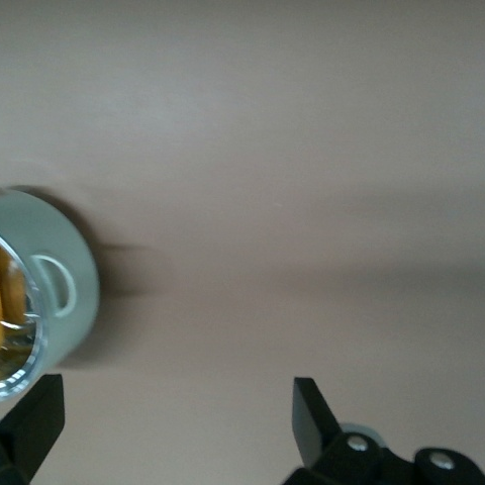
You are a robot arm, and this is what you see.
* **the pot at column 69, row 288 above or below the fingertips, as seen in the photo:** above
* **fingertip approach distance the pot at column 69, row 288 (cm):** 29
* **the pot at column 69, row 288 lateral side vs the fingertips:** left
